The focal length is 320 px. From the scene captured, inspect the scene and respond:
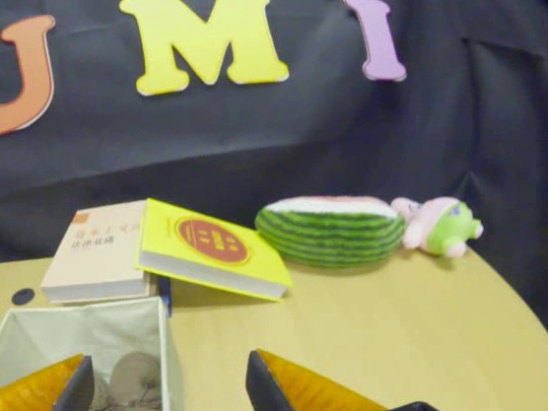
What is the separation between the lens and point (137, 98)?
0.61 metres

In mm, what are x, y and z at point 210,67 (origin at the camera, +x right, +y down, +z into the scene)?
(-114, -349, 644)

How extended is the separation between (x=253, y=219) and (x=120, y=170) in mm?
357

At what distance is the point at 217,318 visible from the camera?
48.5 cm

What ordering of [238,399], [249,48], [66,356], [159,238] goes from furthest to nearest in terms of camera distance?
[249,48], [159,238], [238,399], [66,356]

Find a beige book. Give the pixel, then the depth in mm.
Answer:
(97,254), 445 mm

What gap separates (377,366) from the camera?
40.7 centimetres

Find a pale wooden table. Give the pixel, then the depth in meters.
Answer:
(394, 334), 0.466 meters

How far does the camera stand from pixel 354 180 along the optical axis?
0.91 m

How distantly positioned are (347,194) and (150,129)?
565 millimetres

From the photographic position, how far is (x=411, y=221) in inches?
27.68

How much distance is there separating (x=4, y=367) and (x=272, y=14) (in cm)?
88.7

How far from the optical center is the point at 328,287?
575mm

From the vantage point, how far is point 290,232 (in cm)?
58.2

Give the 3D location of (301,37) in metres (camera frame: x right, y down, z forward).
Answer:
(0.101, -0.459, 0.689)

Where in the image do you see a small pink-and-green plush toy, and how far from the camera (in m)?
(439, 225), 0.631 m

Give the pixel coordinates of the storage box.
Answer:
(79,334)

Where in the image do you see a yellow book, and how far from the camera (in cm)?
(214, 251), 49.1 cm

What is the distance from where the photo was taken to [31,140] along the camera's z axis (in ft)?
1.79

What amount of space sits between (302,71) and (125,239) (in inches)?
23.30

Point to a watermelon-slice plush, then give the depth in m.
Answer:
[330, 228], 0.560 m

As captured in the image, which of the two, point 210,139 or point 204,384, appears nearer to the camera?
point 204,384

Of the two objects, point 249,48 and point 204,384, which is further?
point 249,48
